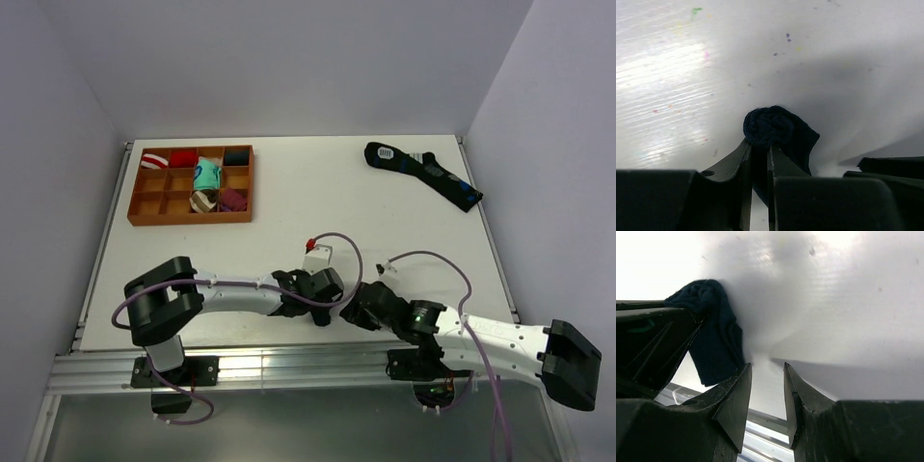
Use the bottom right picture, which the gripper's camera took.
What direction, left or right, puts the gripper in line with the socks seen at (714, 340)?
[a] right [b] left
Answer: [b] left
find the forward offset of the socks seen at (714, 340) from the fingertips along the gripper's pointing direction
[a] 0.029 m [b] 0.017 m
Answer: [a] 0.029 m
